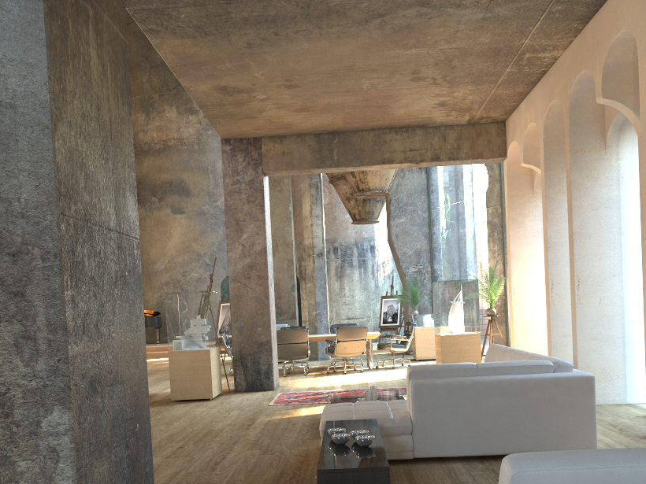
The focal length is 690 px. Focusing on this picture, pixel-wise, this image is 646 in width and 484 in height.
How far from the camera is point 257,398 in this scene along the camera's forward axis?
31.1 feet

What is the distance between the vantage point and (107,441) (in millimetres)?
3179

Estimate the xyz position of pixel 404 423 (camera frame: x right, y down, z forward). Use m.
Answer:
(0.61, 1.34, 5.02)

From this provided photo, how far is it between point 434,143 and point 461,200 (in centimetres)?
1788

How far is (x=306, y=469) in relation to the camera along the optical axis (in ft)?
16.4

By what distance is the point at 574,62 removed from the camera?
7.54m

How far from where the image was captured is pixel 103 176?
3.48m

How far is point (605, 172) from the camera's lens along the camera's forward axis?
7.67 metres

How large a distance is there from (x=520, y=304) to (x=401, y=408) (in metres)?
5.57

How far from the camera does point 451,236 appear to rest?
44.9 meters

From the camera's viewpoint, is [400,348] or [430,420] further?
[400,348]

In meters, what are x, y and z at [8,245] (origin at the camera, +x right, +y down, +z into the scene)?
(-1.30, 0.02, 2.88)

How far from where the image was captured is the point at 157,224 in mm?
24395

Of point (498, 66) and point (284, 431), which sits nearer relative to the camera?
point (284, 431)

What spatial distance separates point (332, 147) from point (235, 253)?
2.15 meters

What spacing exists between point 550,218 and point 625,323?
75.2ft

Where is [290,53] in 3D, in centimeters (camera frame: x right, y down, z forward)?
(-34, -192, 749)

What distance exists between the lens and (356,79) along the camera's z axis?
8.41 metres

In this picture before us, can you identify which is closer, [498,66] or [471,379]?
[471,379]

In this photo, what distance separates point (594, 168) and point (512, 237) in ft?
9.63

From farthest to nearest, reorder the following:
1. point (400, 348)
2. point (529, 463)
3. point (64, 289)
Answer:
point (400, 348)
point (64, 289)
point (529, 463)

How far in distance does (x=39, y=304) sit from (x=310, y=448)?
344 cm

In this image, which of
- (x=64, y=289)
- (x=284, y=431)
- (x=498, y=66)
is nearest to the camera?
(x=64, y=289)
